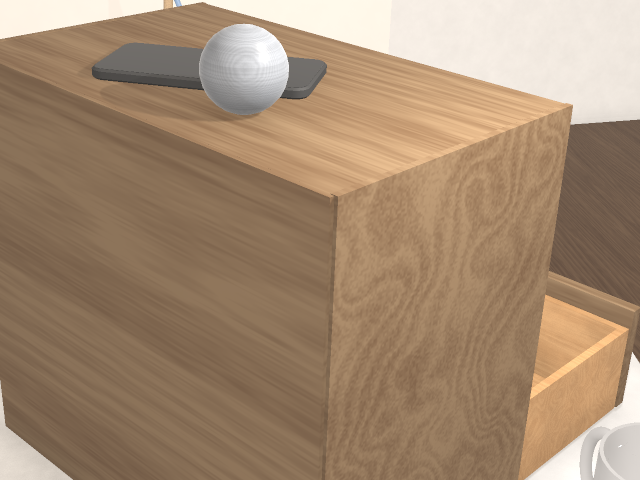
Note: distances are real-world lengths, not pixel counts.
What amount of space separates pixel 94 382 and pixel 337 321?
284 mm

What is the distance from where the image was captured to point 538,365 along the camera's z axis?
103.0 centimetres

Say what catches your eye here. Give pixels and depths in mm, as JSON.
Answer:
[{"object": "ball", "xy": [243, 69], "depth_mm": 636}]

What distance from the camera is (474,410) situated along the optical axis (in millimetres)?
756

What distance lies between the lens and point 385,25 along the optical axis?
69.99 inches

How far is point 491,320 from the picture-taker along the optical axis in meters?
0.730

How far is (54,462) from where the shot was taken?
892 millimetres

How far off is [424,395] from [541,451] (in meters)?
0.249

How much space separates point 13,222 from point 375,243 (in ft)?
1.148

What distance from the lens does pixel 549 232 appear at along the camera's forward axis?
0.751 m

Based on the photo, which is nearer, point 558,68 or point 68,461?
point 68,461

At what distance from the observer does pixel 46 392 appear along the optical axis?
33.97 inches

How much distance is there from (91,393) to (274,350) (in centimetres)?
24.0

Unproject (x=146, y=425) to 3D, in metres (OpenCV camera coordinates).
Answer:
(-0.128, 0.136, 0.764)

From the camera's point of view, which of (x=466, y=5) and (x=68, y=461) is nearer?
(x=68, y=461)

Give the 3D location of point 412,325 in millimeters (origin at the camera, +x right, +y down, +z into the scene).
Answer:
(58, 54, 654)

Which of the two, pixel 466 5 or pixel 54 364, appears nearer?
pixel 54 364

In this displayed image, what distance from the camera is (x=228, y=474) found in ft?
2.316
